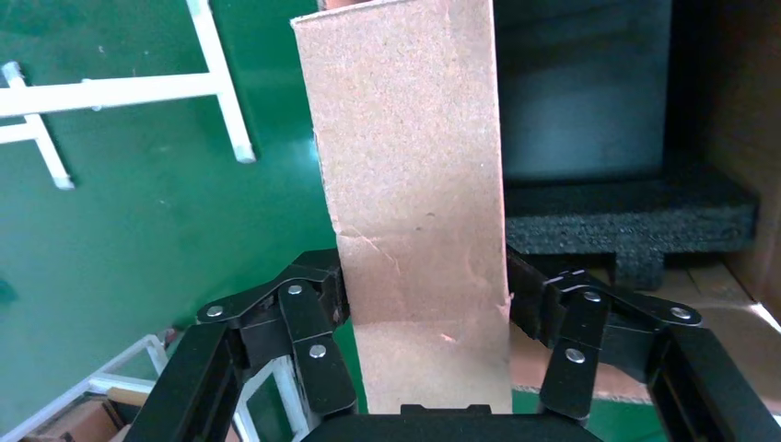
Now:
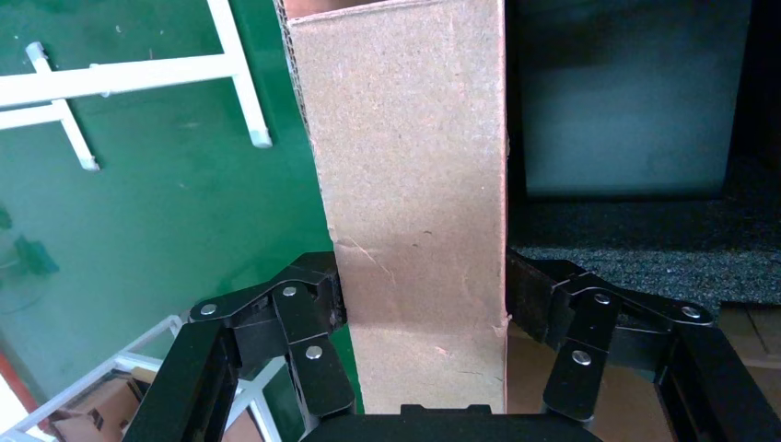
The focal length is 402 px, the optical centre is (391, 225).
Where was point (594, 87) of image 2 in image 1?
[556, 88]
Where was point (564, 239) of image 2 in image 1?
[537, 212]
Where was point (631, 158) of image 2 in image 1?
[588, 147]
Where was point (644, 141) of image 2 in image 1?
[598, 132]
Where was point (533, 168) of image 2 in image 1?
[509, 158]
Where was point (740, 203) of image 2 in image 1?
[675, 179]
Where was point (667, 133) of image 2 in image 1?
[616, 126]
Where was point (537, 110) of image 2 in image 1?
[510, 108]
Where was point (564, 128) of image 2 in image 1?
[533, 124]
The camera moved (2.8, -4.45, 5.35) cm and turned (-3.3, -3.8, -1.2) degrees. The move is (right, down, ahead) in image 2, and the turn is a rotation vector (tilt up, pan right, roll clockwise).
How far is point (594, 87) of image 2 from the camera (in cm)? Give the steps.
Match in image 1: (556, 88)
Lens distortion: small
Without the rotation = (556, 88) rotated by (3.3, 3.8, 1.2) degrees = (595, 61)
Disparity in y = 61 - 87 = -26 px
Pixels from centre = 61 - 225 = -164 px
Depth = (focal length * move down - pixels from centre * move ahead) / disparity = (402 * (-4.45) - (-164) * 5.35) / (-26) = (-1788.9 - (-877.4)) / (-26) = -911.5 / (-26) = 35.1 cm
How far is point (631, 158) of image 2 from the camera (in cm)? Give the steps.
Match in image 1: (588, 147)
Lens distortion: small
Without the rotation = (588, 147) rotated by (3.3, 3.8, 1.2) degrees = (627, 124)
Disparity in y = 124 - 158 = -34 px
Pixels from centre = 124 - 225 = -101 px
Depth = (focal length * move down - pixels from centre * move ahead) / disparity = (402 * (-4.45) - (-101) * 5.35) / (-34) = (-1788.9 - (-540.35)) / (-34) = -1248.55 / (-34) = 36.7 cm
